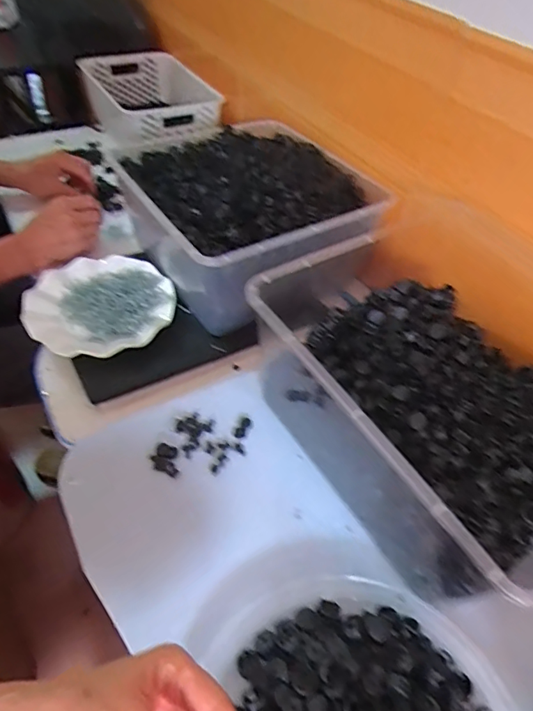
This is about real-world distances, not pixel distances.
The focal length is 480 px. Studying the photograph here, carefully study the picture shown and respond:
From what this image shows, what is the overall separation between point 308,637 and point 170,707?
11.9cm

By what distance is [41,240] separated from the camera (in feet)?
2.210

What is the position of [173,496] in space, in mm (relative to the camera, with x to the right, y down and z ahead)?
(-82, 125, 430)

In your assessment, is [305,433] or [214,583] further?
[305,433]

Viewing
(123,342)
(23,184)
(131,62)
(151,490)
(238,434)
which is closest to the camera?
(151,490)

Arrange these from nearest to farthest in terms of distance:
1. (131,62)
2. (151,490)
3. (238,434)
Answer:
1. (151,490)
2. (238,434)
3. (131,62)

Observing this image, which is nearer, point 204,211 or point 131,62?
point 204,211

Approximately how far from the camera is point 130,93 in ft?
3.670

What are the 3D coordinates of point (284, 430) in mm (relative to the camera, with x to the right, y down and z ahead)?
(17, 75, 481)

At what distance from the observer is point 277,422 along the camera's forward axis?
0.486 metres

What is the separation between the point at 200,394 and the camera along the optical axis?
50.5cm

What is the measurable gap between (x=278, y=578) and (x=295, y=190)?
456mm

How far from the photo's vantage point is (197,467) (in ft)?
1.470

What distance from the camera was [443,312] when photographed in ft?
1.754

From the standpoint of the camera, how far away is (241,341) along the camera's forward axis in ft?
2.073

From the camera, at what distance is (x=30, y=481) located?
1.172 m

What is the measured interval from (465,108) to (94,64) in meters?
0.864

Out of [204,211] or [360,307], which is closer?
[360,307]

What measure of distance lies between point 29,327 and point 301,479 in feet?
1.239

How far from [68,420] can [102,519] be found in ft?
0.588

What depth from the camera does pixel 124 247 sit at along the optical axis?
2.483 ft

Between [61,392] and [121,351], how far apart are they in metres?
0.084

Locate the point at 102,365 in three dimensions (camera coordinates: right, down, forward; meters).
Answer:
(-0.191, 0.012, 0.564)
